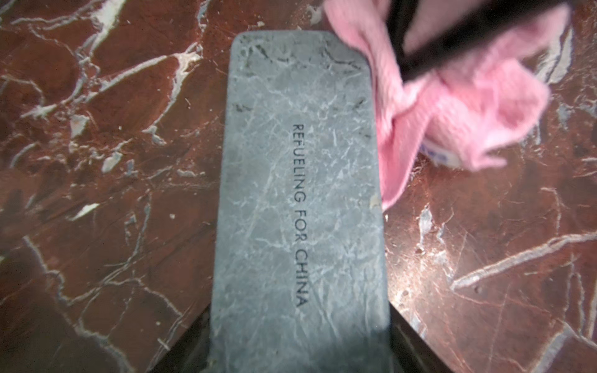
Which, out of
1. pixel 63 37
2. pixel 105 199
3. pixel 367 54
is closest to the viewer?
pixel 367 54

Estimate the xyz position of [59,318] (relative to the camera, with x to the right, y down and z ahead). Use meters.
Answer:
(-0.119, 0.062, 0.104)

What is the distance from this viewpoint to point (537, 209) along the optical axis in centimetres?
11.7

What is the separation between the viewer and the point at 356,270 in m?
0.076

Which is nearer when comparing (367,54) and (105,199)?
(367,54)

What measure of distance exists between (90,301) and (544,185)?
25.4cm

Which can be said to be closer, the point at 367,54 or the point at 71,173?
the point at 367,54

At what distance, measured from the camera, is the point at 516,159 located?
12.3 cm

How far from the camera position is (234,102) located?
0.302ft

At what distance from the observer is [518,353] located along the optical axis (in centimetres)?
10.3

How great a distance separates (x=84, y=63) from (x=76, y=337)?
14.8cm

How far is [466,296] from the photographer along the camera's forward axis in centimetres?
10.8

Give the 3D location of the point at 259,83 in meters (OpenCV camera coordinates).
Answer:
(-0.017, -0.043, 0.094)

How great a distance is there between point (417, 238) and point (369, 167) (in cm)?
5.7

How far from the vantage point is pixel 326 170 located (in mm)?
85

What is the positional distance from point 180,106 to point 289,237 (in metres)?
0.104

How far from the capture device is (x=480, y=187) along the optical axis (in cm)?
12.0

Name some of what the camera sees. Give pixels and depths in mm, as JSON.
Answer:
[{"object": "cloth", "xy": [452, 112], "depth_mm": 88}, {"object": "eyeglass case", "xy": [300, 200], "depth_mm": 82}]
